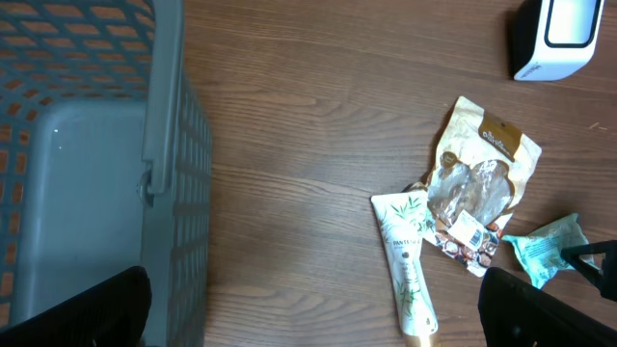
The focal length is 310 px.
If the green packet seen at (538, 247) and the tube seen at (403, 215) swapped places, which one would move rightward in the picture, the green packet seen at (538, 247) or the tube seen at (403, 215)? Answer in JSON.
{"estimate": "the tube"}
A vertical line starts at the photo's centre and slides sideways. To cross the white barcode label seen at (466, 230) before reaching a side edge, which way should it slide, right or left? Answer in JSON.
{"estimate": "right"}
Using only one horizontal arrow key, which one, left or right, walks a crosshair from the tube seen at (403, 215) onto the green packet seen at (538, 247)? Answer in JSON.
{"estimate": "right"}
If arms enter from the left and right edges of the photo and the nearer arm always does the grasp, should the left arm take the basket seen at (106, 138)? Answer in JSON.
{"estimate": "yes"}
